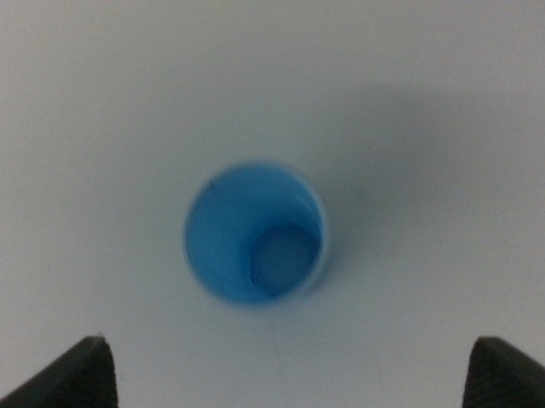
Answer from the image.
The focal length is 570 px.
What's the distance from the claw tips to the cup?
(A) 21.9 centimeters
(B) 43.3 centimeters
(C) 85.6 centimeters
A
